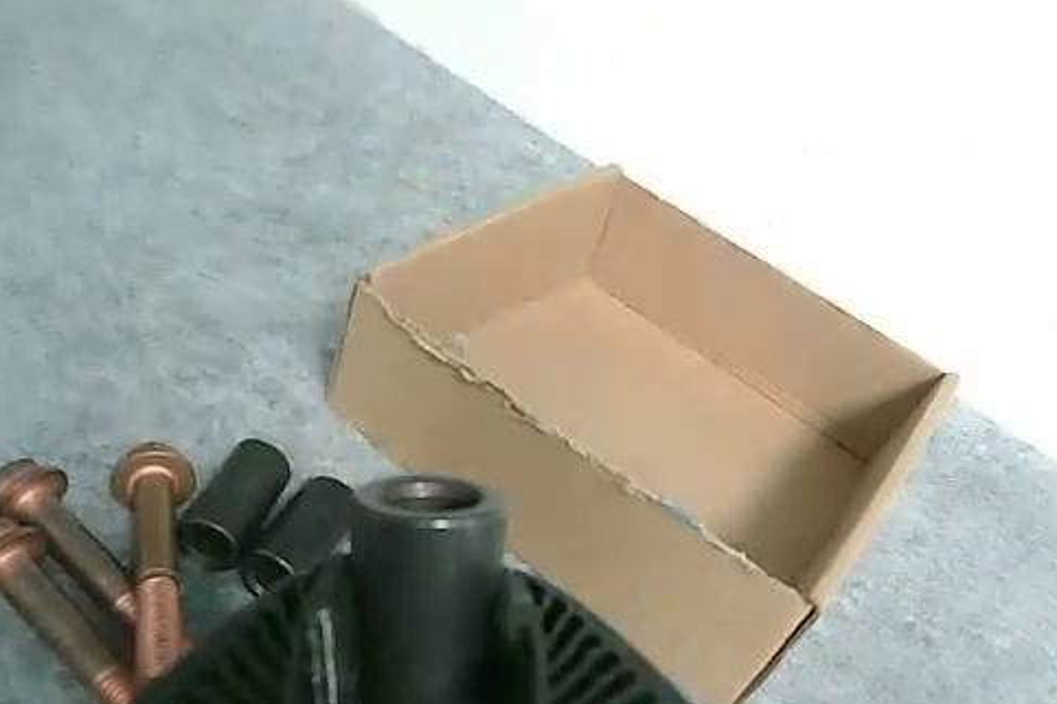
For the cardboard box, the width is 6 inches.
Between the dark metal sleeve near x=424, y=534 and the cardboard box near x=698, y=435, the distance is 10 inches.
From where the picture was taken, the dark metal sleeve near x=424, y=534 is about 4 inches away.
